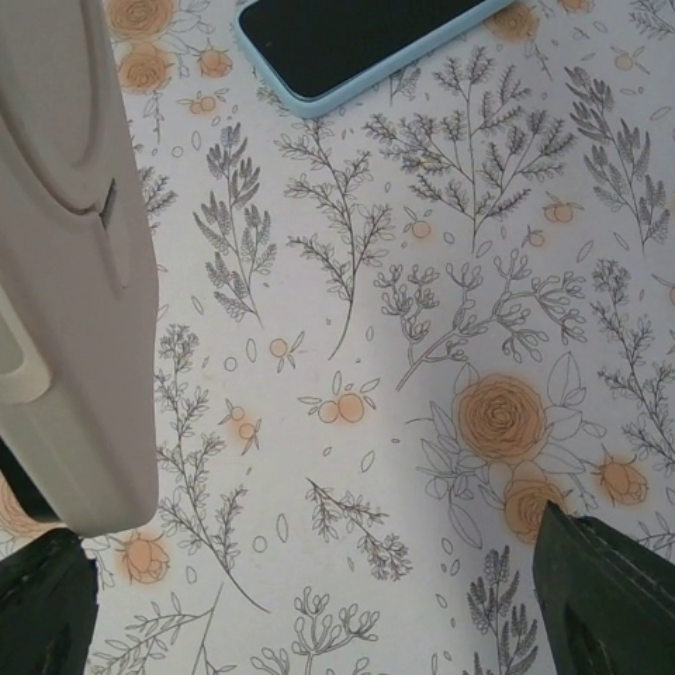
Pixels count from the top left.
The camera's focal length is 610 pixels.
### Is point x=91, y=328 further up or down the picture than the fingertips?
up

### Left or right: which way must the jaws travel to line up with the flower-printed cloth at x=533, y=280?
right

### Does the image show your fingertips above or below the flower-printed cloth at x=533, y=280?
below

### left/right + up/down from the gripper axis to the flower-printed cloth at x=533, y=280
right by 95mm, down by 23mm

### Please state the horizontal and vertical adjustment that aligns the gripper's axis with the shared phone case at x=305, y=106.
left by 13mm, up by 49mm

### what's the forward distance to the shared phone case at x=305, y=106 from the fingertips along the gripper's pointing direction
~252mm

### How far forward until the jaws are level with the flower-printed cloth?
~199mm

